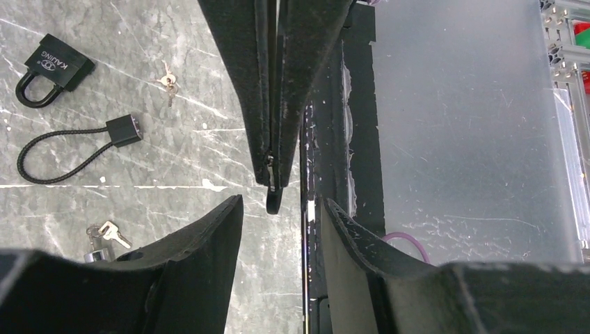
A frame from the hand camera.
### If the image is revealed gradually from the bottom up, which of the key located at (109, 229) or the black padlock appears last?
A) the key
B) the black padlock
B

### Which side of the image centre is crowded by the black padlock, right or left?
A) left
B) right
A

